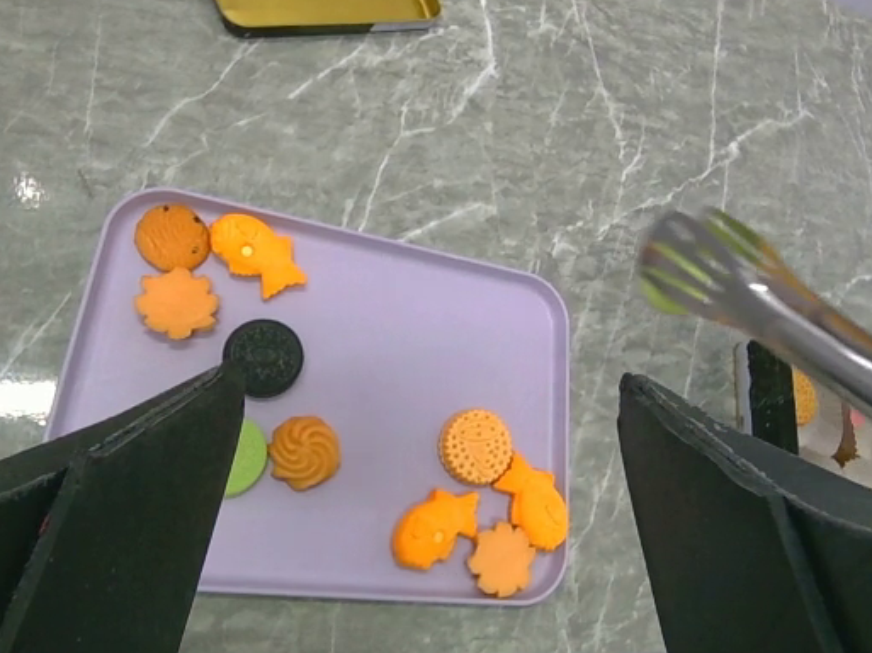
I need to move sideways to line up with the purple tray at (417, 335), and the move is 2.1 cm to the left.
Right now, the green cookie at (250, 454) is 25.3 cm from the gripper tips.
Relative to the end effector, the orange cookie at (172, 233) falls on the left.
